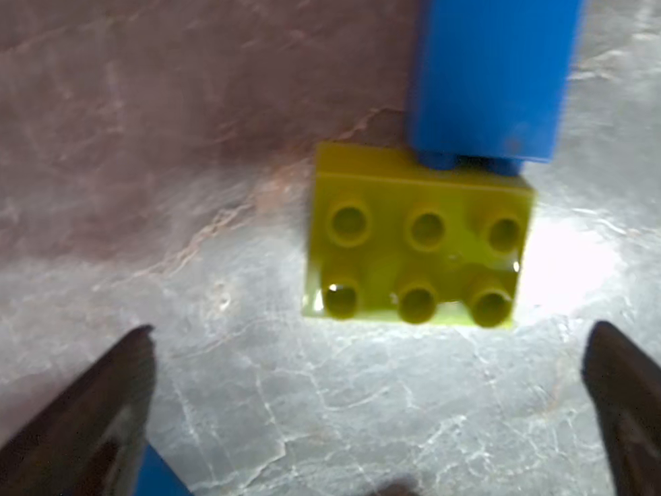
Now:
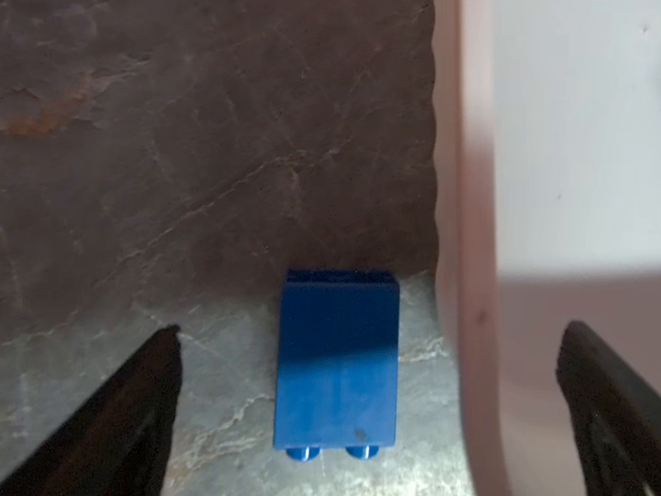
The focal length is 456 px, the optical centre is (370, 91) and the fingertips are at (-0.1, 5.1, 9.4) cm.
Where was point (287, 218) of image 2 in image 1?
out of view
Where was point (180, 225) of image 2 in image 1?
out of view
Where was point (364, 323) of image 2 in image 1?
[529, 26]
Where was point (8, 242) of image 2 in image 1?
out of view
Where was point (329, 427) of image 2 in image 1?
[476, 134]
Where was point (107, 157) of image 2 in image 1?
out of view
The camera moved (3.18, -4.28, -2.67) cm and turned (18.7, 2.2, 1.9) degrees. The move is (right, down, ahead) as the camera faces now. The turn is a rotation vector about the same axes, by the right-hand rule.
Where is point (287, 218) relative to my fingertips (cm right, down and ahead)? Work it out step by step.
Same point in image 1: out of view, so can't triangulate
Depth by eye ≈ 13.6 cm
Right of the camera ≈ -2.5 cm
Down from the camera ≈ 3.6 cm
Offset = (right, down, depth) - fingertips = (-2.5, 3.6, 13.6) - (-0.1, 5.1, 9.4) = (-2.4, -1.5, 4.2) cm
Between the fingers? no
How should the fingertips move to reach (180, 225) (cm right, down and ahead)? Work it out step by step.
Same point in image 1: out of view, so can't triangulate
Depth by eye ≈ 13.2 cm
Right of the camera ≈ -5.5 cm
Down from the camera ≈ 3.6 cm
Offset = (right, down, depth) - fingertips = (-5.5, 3.6, 13.2) - (-0.1, 5.1, 9.4) = (-5.4, -1.5, 3.8) cm
Between the fingers? no
